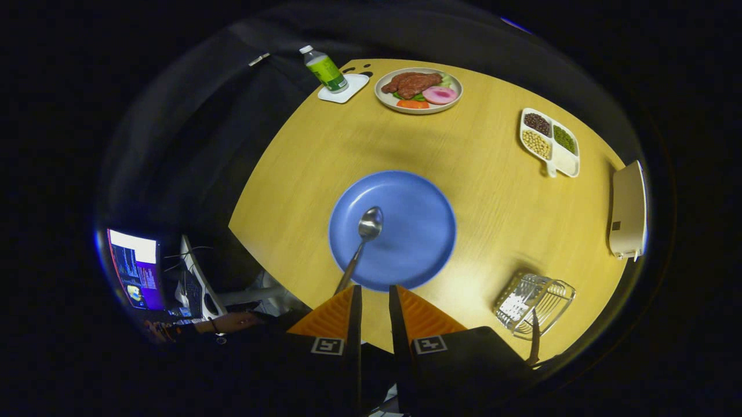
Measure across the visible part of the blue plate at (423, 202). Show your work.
Actual span ≈ 20.8 cm
Opposite edges: (328, 231), (456, 231)
Span in pixels = 456 − 328 = 128 px
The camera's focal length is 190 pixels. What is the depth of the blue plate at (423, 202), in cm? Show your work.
Distance from the camera = focal length × actual span / span in pixels = 190 × 20.8 / 128 = 30.9 cm
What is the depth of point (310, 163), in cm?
40.0
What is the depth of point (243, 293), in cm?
86.7
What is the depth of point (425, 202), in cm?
29.8
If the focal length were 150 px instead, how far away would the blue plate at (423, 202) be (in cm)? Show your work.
Distance from the camera = focal length × actual span / span in pixels = 150 × 20.8 / 128 = 24.4 cm
